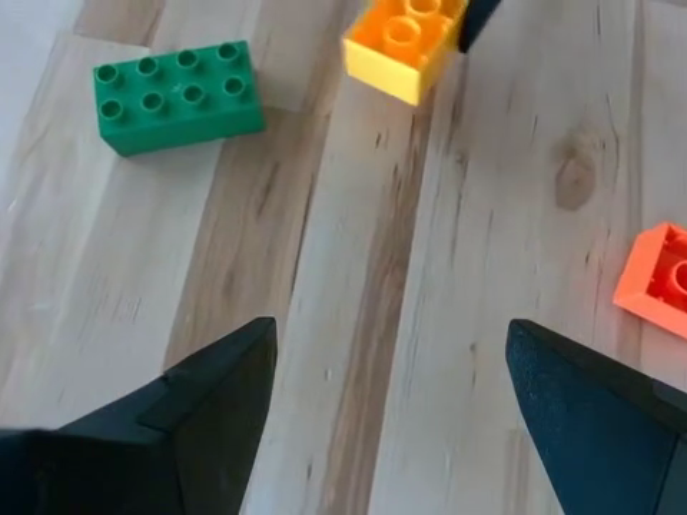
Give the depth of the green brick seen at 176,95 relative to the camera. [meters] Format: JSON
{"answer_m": 0.186}
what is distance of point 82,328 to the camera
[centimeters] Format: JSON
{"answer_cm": 18.5}
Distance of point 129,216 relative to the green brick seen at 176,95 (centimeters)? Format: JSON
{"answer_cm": 5.3}
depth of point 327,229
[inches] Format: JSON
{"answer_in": 7.6}
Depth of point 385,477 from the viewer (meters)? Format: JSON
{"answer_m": 0.171}
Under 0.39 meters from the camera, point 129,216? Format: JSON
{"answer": true}
